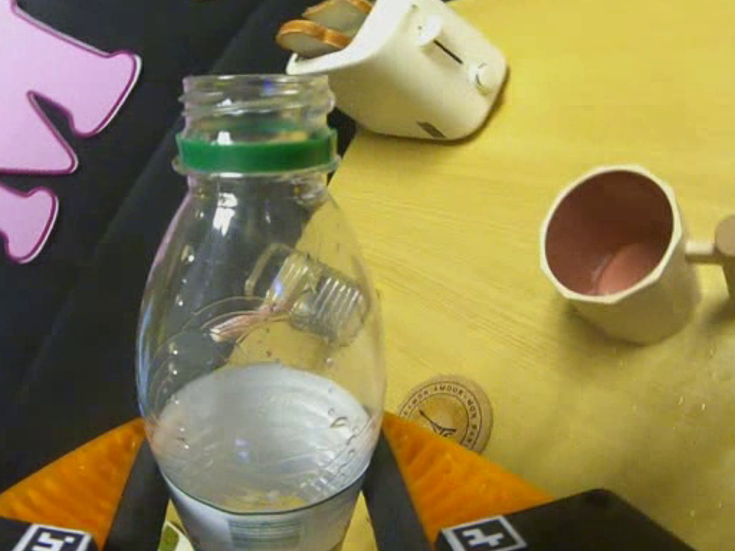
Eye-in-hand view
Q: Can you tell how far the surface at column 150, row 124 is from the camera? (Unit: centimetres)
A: 55.8 cm
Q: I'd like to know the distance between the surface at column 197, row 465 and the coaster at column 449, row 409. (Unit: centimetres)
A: 27.8 cm
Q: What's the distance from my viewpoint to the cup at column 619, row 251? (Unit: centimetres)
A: 28.2 cm
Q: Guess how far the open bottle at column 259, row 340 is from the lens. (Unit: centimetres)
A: 8.7 cm
